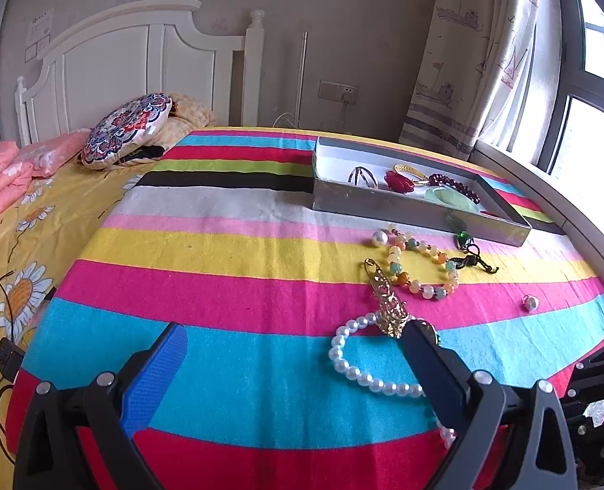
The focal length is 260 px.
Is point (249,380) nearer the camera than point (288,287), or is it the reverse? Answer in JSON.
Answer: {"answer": "point (249,380)"}
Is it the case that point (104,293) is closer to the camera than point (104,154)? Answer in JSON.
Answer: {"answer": true}
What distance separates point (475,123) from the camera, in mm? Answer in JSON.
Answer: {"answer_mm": 587}
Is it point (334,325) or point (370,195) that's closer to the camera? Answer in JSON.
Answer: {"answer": "point (334,325)"}
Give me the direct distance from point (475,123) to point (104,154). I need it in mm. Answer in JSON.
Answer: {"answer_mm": 1126}
